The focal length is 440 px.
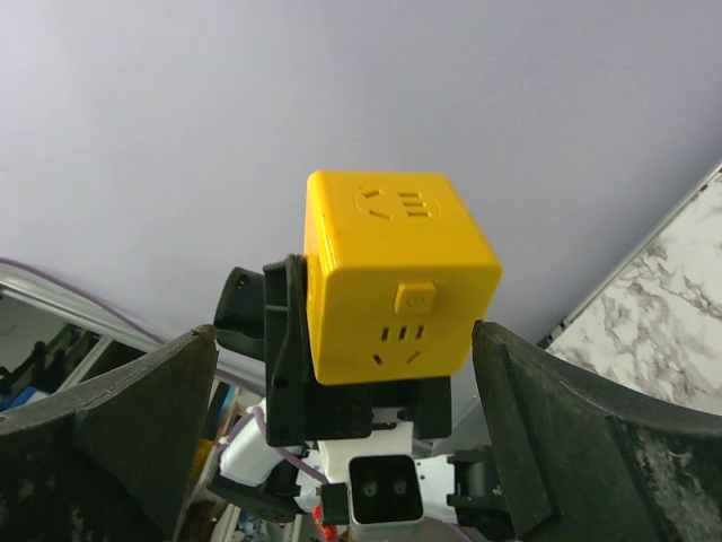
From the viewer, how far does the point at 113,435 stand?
86mm

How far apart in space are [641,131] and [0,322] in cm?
277.1

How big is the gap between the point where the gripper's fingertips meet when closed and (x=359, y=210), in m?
0.042

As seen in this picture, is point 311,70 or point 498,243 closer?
point 311,70

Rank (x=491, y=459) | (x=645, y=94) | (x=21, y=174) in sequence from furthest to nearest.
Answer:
(x=21, y=174)
(x=645, y=94)
(x=491, y=459)

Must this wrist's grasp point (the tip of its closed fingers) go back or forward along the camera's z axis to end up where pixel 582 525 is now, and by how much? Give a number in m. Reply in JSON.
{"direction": "back", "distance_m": 0.071}

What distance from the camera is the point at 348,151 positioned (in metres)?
0.608

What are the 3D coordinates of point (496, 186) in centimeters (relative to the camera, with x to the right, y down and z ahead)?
(18.7, -12.3, 62.4)

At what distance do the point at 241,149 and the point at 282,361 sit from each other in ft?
1.533

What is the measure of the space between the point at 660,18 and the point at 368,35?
339 mm

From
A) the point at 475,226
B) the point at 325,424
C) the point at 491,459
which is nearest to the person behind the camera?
the point at 475,226

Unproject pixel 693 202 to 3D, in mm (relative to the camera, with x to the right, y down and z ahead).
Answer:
(420, -91, 558)

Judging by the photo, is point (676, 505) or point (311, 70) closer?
point (676, 505)

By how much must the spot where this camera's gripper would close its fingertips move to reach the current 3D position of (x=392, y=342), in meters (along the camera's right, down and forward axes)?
(0.016, 0.005, 0.008)

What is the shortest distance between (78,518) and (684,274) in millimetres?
626

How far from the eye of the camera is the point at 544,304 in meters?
0.724

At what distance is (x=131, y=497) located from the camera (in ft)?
0.302

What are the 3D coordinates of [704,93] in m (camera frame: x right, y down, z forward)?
(0.422, -0.225, 0.543)

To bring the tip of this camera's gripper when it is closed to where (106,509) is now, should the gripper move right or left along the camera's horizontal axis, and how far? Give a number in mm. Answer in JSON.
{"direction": "left", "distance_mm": 43}

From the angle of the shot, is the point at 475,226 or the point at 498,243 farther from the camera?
the point at 498,243

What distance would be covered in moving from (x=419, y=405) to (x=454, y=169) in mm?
440

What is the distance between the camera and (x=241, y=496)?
527 mm

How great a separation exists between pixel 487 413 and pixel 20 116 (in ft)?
2.457

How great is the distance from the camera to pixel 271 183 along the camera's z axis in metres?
0.638

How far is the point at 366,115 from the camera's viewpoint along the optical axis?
22.89 inches

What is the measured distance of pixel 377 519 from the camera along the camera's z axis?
24.8cm

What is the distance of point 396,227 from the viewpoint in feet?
0.486
